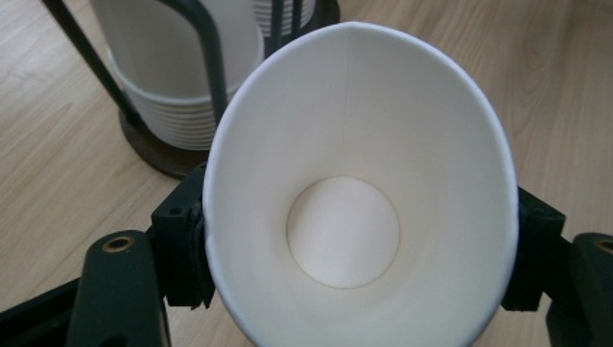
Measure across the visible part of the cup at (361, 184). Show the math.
Real span ≈ 7.0 cm
Edges: (204, 184), (515, 184)
Span in pixels = 515 − 204 = 311 px
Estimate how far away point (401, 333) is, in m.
0.074
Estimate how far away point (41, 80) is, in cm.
20.9
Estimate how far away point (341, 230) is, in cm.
13.4
